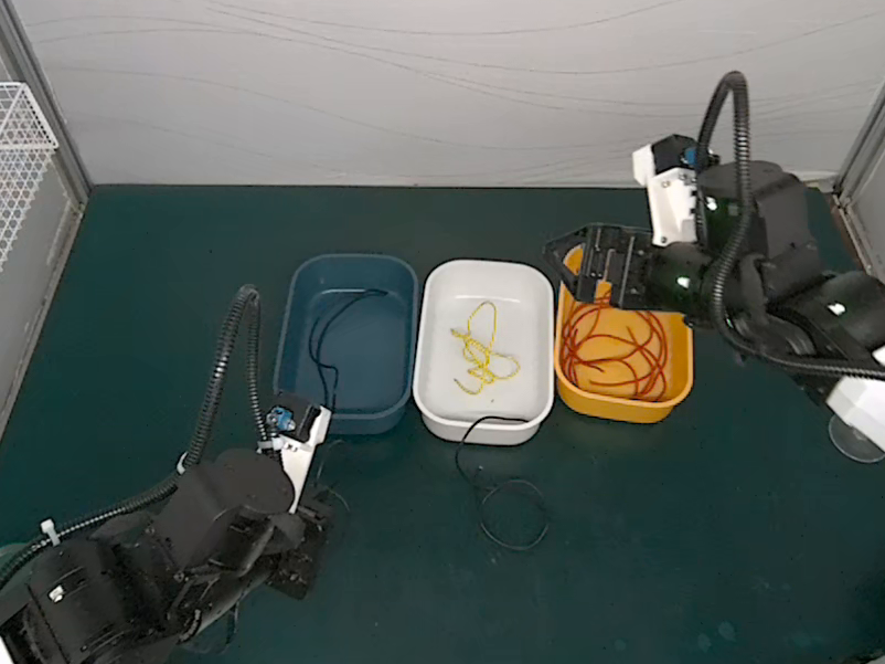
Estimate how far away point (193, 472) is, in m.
0.497
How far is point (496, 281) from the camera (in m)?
1.052
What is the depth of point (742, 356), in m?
0.567
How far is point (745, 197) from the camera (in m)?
0.540
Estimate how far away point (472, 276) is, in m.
1.050
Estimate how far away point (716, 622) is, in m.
0.837
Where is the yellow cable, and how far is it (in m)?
(478, 340), 1.023 m
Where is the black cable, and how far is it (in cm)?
(371, 290), 110.0 cm
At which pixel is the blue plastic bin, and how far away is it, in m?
(373, 299), 1.098 m
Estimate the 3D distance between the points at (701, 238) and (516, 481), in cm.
45.4
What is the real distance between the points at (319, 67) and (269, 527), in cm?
72.8
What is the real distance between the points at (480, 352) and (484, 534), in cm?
22.1
